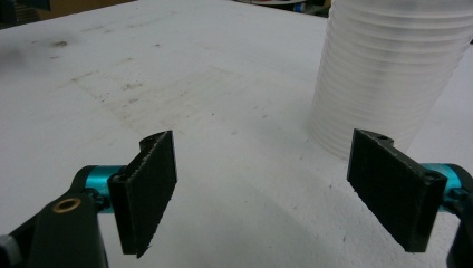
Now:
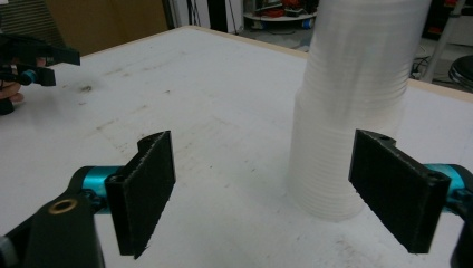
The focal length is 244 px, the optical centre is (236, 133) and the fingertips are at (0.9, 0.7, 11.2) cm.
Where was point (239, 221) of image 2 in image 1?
[253, 170]
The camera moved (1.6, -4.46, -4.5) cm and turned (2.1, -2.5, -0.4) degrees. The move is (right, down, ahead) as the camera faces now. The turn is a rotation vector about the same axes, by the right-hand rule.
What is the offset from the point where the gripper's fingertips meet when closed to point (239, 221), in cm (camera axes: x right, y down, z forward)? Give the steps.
Same point in image 1: (253, 170)
Lens distortion: small
Corrected for the turn = (253, 170) rotated by (-2.1, 2.5, 0.4) degrees = (264, 180)
Disparity in y = 180 − 221 = -41 px
Pixels from centre = 180 − 133 = 47 px
Depth = (focal length × move down − pixels from centre × move ahead) / disparity = (244 × (-4.46) − 47 × (-4.5)) / (-41) = (-1088.24 − (-211.5)) / (-41) = -876.74 / (-41) = 21.4 cm
Right of the camera = (x − centre x) × depth / focal length = (239 − 236) × 21.4 / 244 = 0.3 cm
Down from the camera = (y − centre y) × depth / focal length = (221 − 133) × 21.4 / 244 = 7.7 cm
Offset = (right, down, depth) − fingertips = (0.3, 7.7, 21.4) − (0.9, 0.7, 11.2) = (-0.6, 7.0, 10.2) cm
If I closed now, would that point be between the fingertips? no
